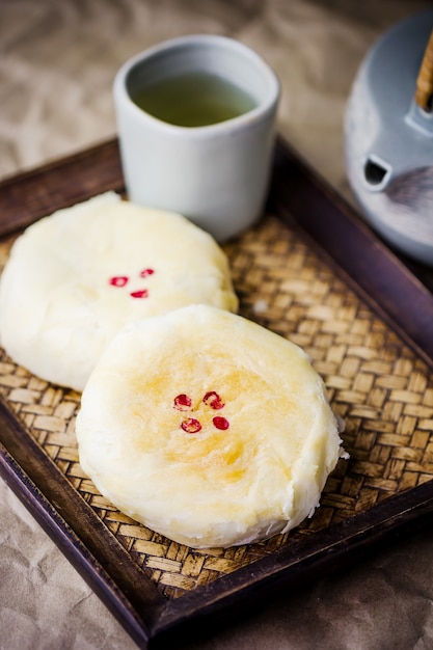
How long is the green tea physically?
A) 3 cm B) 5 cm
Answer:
B) 5 cm
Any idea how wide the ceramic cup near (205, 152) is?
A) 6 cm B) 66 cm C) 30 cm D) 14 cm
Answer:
A) 6 cm
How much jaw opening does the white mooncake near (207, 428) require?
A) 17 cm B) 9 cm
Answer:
B) 9 cm
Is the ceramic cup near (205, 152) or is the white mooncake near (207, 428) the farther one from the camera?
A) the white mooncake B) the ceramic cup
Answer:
B) the ceramic cup
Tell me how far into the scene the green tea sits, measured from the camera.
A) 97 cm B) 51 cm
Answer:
B) 51 cm
